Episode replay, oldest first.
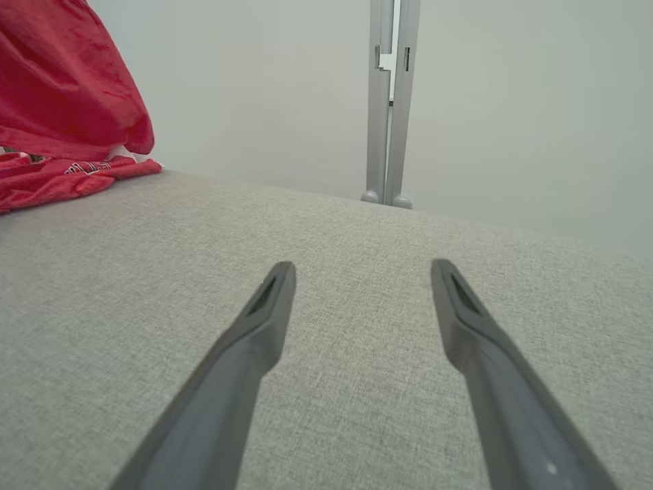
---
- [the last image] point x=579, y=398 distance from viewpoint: 156 mm.
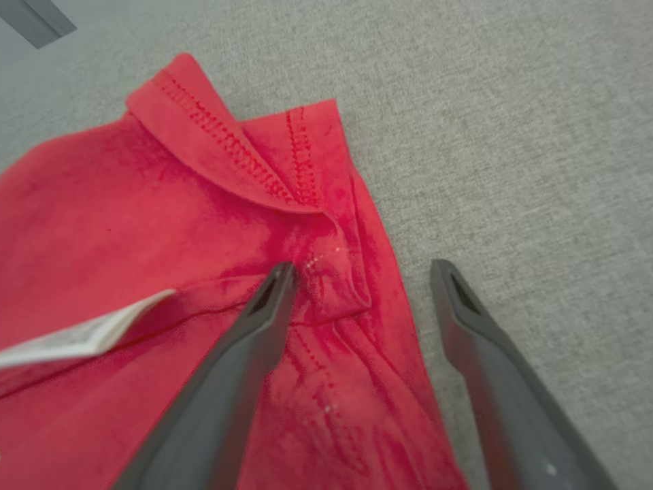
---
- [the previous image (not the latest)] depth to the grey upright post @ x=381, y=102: 609 mm.
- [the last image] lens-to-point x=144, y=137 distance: 115 mm.
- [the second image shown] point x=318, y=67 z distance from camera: 145 mm.
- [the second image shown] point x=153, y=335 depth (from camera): 108 mm.
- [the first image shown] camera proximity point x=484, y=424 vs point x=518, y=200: Point x=484, y=424.
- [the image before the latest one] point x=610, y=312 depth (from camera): 205 mm.
